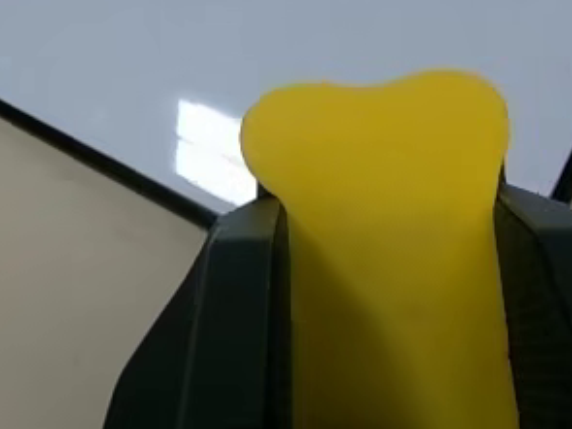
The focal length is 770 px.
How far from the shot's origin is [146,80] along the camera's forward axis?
0.791 ft

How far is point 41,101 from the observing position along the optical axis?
0.827ft

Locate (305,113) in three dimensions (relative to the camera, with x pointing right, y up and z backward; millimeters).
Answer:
(3, 13, -100)

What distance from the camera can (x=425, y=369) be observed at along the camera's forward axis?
89 mm

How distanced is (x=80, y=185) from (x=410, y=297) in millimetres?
172

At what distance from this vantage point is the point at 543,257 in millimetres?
77

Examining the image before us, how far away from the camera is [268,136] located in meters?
0.10

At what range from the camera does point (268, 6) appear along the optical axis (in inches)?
9.22

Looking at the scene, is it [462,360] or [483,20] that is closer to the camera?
[462,360]

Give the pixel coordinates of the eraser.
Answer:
(396, 323)

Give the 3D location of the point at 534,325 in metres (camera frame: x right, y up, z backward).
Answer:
(0.026, -0.011, -0.079)

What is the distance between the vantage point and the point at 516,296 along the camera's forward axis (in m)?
0.09

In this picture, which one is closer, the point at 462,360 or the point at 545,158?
the point at 462,360

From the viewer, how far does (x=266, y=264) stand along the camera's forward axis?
0.08 m

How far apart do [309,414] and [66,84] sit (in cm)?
18.9

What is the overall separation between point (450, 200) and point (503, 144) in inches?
0.41
